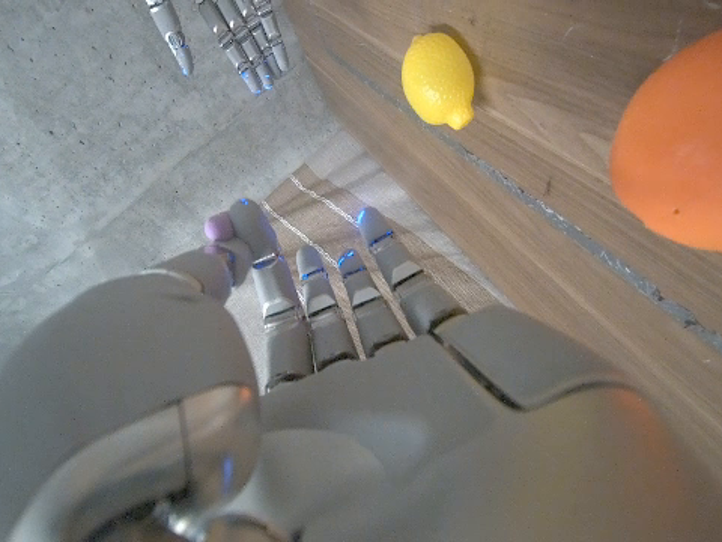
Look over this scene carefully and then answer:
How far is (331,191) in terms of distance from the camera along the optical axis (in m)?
0.81

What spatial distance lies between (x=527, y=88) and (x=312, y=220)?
590 millimetres

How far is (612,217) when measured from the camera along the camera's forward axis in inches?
10.53

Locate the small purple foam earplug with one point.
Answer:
(218, 231)

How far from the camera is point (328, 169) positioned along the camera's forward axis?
85.1 cm

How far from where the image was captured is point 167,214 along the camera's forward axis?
0.85 meters

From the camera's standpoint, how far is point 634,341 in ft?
1.08

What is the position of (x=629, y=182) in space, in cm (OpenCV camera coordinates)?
(10.5, -3.2, 14.6)

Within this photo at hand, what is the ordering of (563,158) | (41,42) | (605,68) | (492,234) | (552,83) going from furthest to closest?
(41,42)
(492,234)
(563,158)
(552,83)
(605,68)

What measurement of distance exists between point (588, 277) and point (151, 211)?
0.91 meters

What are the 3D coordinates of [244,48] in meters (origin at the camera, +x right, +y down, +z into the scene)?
(-0.127, -0.219, 0.357)

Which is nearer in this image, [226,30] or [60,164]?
[226,30]

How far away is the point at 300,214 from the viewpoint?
32.62 inches

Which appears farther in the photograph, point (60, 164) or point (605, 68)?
point (60, 164)

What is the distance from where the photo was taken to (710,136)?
11.9cm

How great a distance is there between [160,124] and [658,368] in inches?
35.39

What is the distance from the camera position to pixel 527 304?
0.50 m

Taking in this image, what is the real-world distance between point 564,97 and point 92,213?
3.057ft
